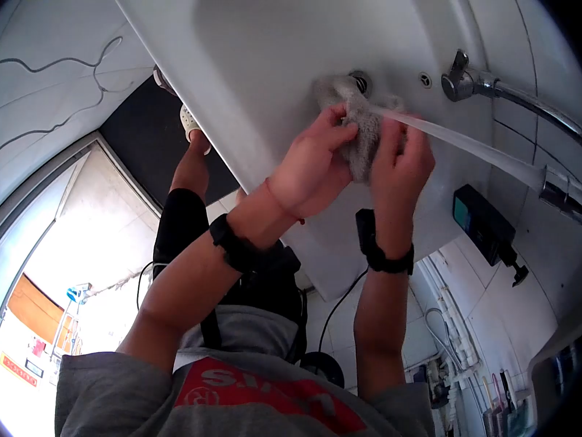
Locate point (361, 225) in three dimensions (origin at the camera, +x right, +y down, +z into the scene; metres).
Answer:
(0.103, 0.011, 0.316)

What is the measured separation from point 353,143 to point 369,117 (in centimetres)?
3.5

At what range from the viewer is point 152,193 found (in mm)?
1183

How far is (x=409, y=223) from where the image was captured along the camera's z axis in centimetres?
25.2

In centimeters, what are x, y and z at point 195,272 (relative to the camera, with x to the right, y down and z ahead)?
(-10.7, 6.2, 23.0)

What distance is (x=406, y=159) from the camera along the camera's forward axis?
0.677 feet

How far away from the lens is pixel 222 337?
0.346 meters

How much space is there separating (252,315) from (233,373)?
20.5cm

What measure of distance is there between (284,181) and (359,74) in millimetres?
317

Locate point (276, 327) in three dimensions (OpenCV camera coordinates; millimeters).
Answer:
(-27, 225, 422)

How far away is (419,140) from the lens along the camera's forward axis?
0.200m

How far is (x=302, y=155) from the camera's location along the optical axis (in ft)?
0.662

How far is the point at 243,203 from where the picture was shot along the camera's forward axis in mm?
232

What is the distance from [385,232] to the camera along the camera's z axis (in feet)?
0.833

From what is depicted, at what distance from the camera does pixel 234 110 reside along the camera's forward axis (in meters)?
0.246
